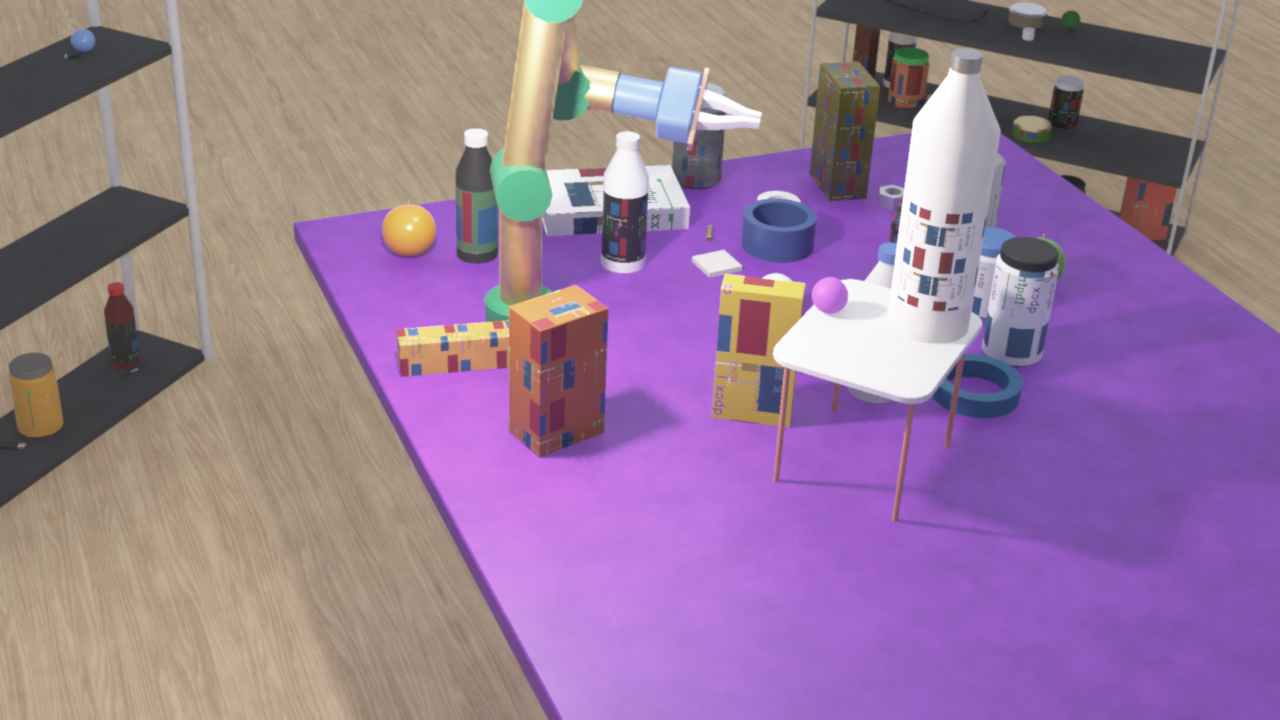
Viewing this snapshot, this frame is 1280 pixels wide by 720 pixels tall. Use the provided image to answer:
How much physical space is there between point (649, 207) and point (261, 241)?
1678 millimetres

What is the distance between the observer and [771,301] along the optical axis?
1.931 m

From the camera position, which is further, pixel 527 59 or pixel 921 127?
pixel 527 59

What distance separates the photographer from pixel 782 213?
241.5 centimetres

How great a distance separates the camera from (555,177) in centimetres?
247.7

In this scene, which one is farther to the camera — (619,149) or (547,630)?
(619,149)

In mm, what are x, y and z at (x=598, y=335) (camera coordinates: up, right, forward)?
(27, -46, 1911)

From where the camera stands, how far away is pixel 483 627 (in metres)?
2.773

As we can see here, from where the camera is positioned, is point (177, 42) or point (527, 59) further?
point (177, 42)

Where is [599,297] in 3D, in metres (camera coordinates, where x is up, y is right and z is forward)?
(0.081, -0.053, 2.256)

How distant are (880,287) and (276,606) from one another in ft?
4.226

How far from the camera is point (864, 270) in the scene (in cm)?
234.8

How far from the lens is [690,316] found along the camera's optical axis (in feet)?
7.294

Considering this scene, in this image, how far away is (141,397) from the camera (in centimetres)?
327.3

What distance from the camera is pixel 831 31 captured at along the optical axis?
16.749ft

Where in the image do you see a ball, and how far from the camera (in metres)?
(830,295), 1.879 metres

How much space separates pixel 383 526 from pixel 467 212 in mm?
880

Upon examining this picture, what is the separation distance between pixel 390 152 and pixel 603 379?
2454 mm
